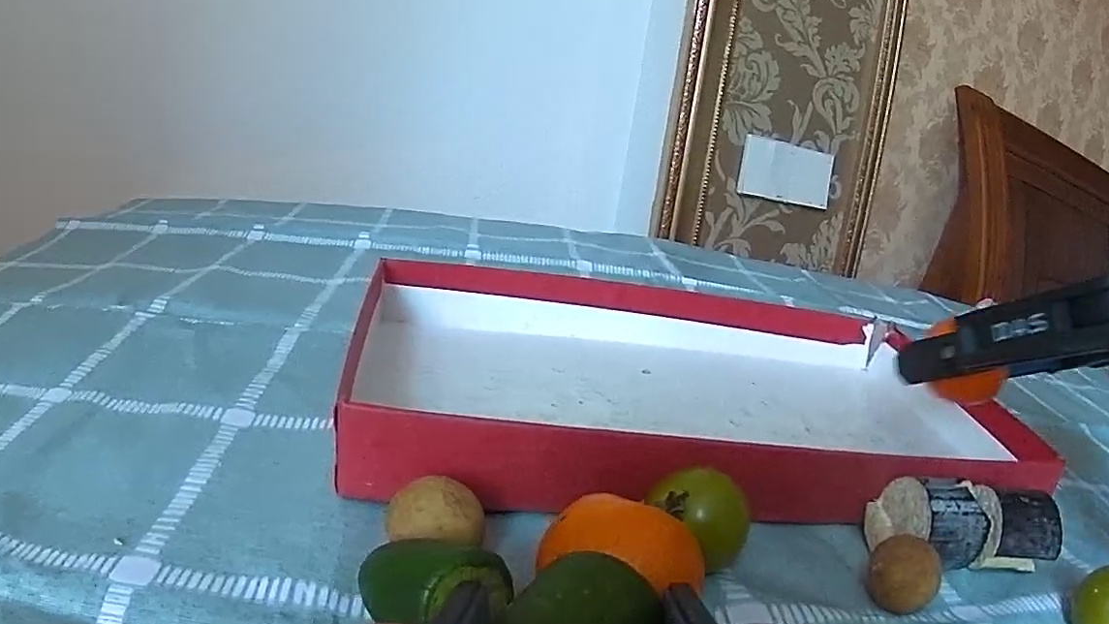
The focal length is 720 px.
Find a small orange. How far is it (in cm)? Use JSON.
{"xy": [637, 533], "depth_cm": 16.6}
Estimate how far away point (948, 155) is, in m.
1.172
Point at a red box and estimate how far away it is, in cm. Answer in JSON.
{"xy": [540, 389], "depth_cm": 32.3}
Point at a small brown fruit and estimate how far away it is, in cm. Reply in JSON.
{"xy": [901, 568], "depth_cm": 20.9}
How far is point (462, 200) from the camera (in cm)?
92.0
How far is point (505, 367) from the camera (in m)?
0.339
